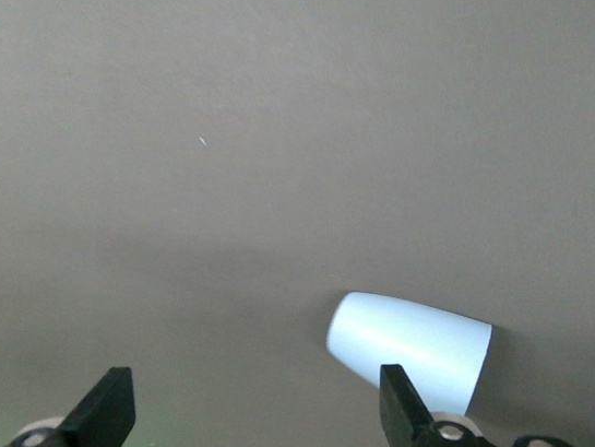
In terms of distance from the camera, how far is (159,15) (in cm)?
41.1

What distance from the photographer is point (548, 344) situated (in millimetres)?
315

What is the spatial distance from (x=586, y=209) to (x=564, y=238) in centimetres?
2.4

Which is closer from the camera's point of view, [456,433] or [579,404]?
[456,433]

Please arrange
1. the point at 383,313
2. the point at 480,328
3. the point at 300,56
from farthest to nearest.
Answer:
1. the point at 300,56
2. the point at 383,313
3. the point at 480,328

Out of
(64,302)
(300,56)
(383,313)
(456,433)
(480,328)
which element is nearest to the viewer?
(456,433)

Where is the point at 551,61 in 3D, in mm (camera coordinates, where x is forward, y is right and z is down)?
(298, 176, -112)

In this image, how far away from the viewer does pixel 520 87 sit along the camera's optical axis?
307 millimetres

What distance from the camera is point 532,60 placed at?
0.303 meters

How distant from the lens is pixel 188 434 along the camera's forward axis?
451 millimetres

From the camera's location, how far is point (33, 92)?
485mm

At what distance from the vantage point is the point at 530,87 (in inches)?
12.00

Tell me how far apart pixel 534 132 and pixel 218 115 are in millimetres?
263

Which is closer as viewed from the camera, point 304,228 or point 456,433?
point 456,433

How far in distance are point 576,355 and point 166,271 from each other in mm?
368

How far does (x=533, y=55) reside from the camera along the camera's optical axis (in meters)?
0.302

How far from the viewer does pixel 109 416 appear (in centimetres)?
12.7

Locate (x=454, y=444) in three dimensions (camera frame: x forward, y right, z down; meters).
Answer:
(0.100, 0.037, 0.053)

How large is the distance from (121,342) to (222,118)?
279 mm

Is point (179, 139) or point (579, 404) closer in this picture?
point (579, 404)

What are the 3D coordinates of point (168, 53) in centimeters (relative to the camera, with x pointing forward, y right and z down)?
(41.2, -12.6, -16.6)

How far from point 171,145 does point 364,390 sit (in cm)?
29.6

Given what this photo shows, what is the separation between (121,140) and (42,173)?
0.131m
